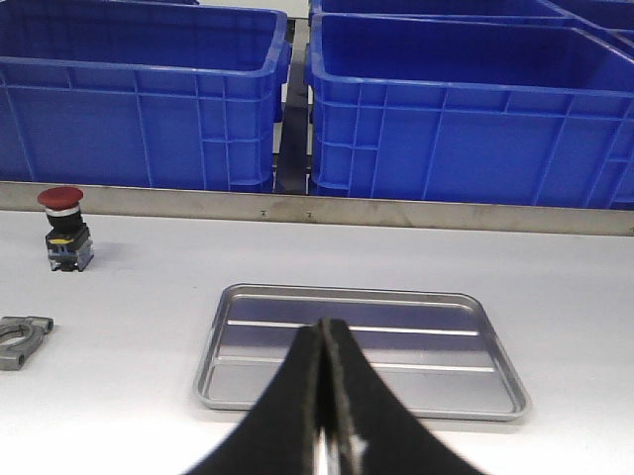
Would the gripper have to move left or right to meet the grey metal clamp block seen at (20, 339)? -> left
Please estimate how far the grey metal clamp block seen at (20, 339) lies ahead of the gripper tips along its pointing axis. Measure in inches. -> 8.9
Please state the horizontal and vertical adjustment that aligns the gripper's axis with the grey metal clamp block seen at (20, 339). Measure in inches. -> left 9.0, then down 5.6
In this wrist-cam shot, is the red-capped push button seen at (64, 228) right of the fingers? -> no
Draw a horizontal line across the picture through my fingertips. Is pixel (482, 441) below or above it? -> below
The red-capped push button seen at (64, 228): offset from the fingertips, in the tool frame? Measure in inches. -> left 9.0, then down 3.3, then forward 12.5
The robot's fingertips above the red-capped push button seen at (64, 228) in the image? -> no
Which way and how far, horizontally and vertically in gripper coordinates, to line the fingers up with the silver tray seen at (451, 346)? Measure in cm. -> right 10.6, then down 15.3
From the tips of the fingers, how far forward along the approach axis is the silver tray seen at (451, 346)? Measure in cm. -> 22.8
